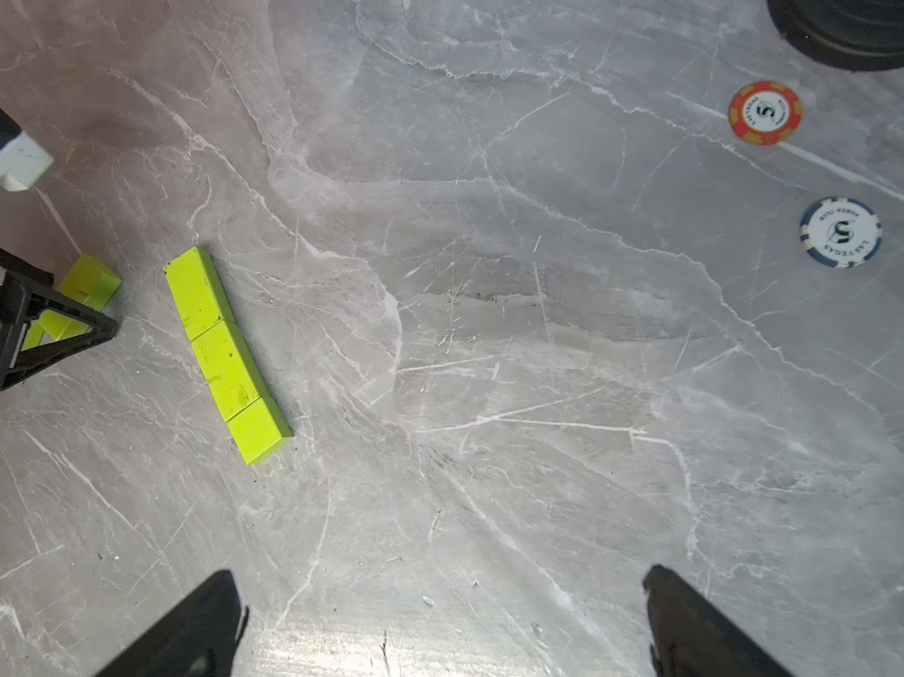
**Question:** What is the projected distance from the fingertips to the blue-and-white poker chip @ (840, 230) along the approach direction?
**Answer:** 0.187 m.

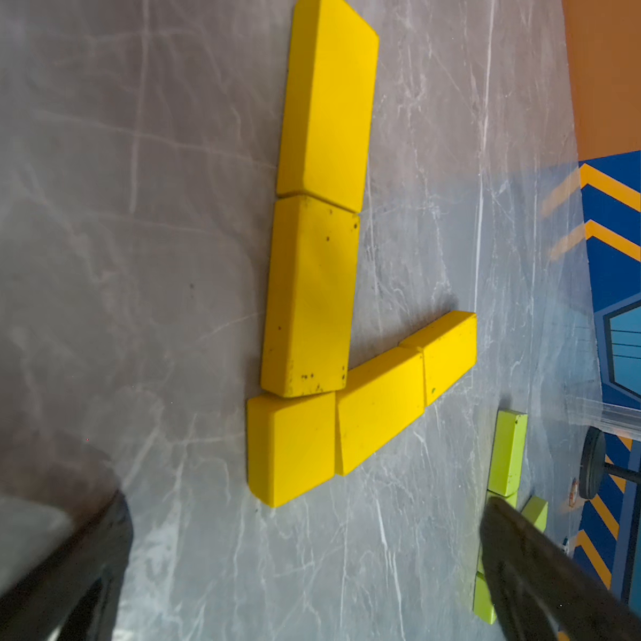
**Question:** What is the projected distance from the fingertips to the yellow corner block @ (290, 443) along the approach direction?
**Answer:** 0.024 m.

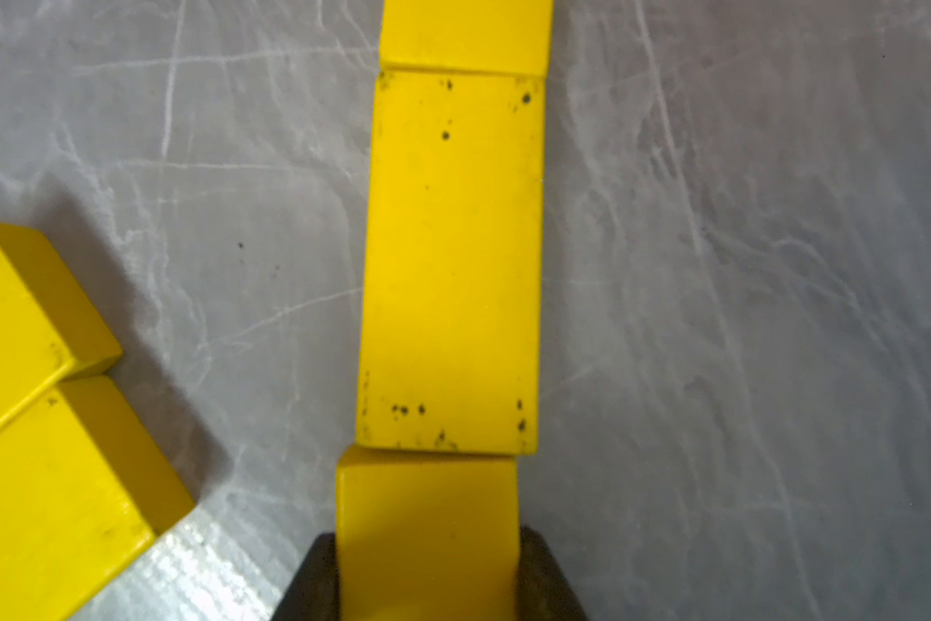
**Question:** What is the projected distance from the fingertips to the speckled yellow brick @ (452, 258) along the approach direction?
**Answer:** 0.020 m.

